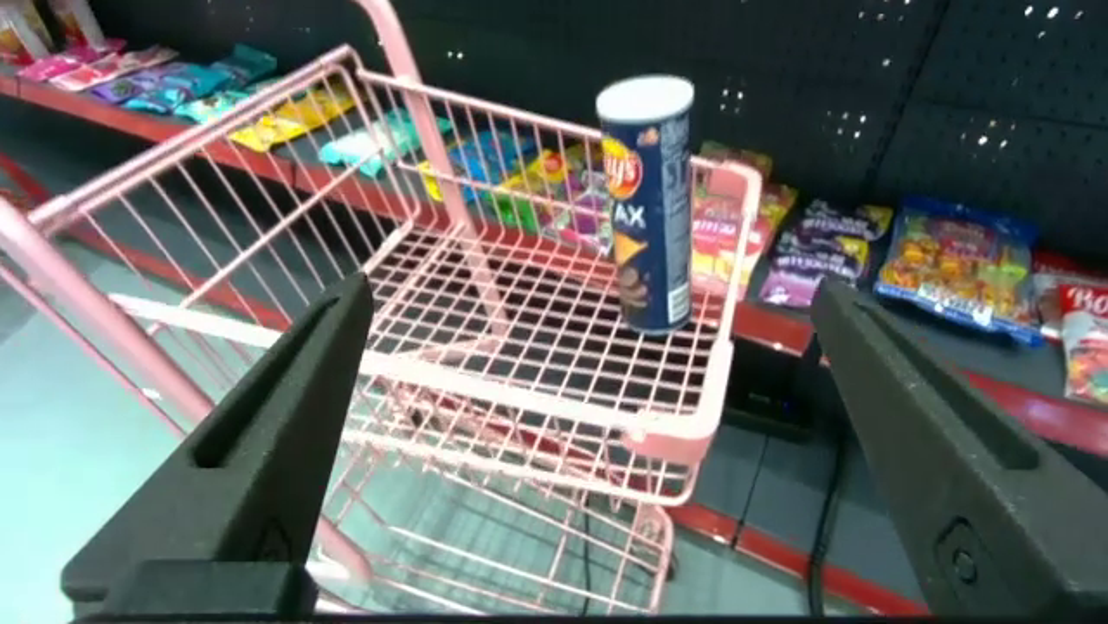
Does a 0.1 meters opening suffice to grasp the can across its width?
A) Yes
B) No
A) Yes
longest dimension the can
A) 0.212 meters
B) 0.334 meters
A) 0.212 meters
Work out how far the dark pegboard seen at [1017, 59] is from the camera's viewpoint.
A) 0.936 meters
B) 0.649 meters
B) 0.649 meters
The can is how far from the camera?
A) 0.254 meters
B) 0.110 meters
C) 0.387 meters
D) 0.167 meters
C) 0.387 meters
